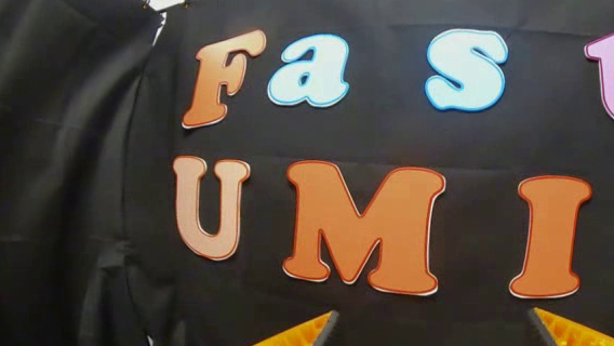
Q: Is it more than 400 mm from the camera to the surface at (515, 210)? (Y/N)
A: Y.
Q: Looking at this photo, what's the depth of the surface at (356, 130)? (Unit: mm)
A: 834 mm.
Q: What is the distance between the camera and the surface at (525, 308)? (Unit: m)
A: 0.58 m.
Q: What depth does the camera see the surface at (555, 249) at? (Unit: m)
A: 0.58 m.
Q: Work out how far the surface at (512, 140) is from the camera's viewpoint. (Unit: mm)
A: 664 mm.
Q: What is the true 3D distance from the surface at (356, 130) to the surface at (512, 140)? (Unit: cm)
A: 36 cm.
